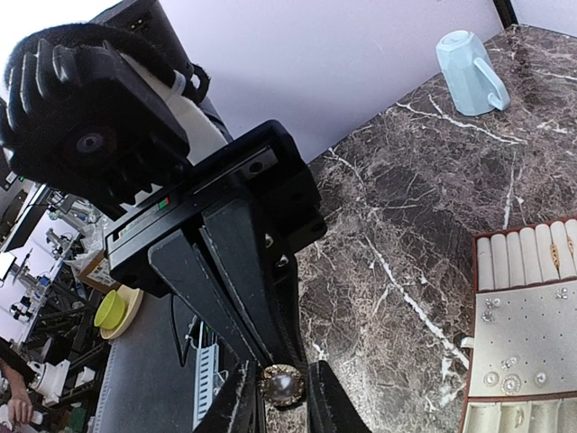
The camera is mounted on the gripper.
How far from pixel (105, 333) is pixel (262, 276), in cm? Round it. roughly 78 centimetres
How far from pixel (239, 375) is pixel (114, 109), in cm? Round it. roughly 8 centimetres
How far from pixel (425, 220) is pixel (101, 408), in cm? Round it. roughly 73 centimetres
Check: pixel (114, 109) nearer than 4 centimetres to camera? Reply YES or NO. NO
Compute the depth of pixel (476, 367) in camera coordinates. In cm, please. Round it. roughly 18 centimetres
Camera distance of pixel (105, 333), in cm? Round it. roughly 68 centimetres
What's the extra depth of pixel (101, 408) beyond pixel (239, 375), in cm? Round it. roughly 44 centimetres
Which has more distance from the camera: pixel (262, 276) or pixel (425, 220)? pixel (425, 220)
